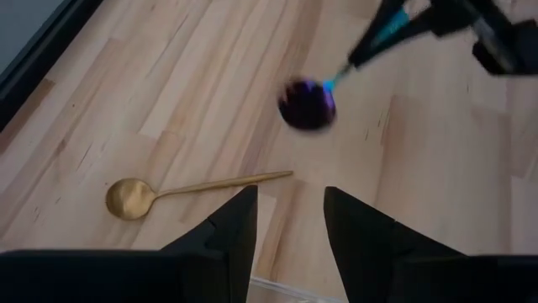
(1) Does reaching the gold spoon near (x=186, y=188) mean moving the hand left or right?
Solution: I'd say left.
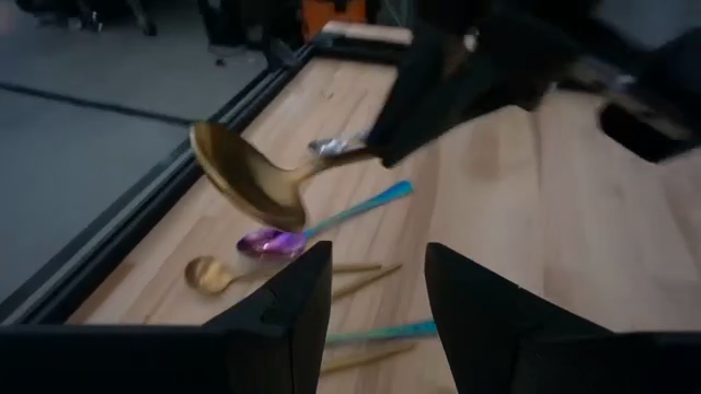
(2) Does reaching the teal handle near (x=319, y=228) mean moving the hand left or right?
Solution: I'd say left.
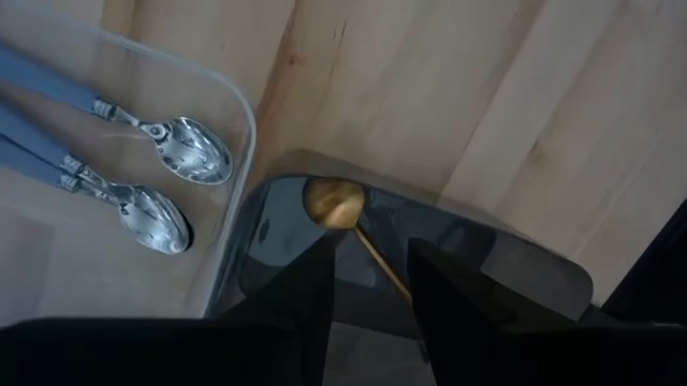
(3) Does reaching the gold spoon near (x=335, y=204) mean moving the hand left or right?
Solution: I'd say left.
